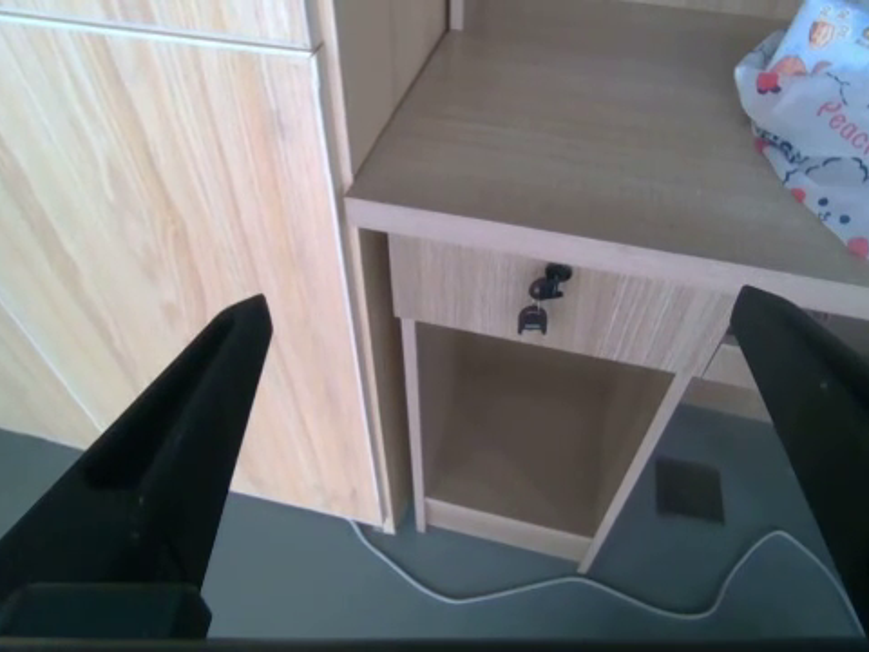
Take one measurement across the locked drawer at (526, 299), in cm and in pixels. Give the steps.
Physical span ≈ 28.7 cm
Opposite edges: (391, 273), (722, 337)
Apparent span = √((722 − 391)² + (337 − 273)²) = 337 px
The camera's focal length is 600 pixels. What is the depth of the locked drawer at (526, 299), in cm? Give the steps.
Depth = focal length × physical span / apparent span = 600 × 28.7 / 337 = 51.1 cm
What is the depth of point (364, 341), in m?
0.613
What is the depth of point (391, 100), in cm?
53.0
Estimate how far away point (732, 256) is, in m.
0.432
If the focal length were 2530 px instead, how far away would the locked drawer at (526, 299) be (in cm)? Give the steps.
Depth = focal length × physical span / apparent span = 2530 × 28.7 / 337 = 215.5 cm
